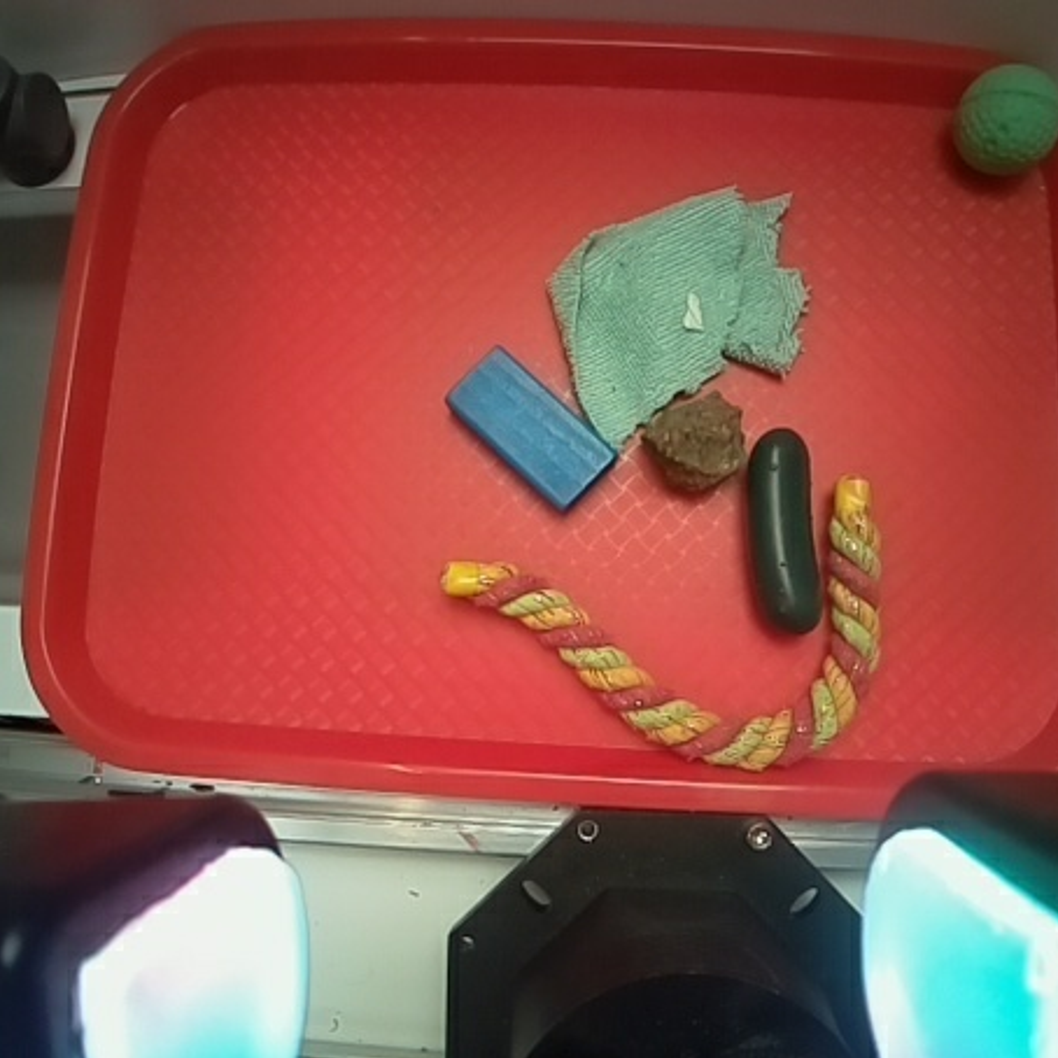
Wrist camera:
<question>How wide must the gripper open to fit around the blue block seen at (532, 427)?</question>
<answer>3 cm.</answer>
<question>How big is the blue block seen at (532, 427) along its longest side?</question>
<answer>6 cm.</answer>
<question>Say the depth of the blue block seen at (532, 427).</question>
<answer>28 cm.</answer>
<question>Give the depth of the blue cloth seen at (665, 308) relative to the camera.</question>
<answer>29 cm.</answer>
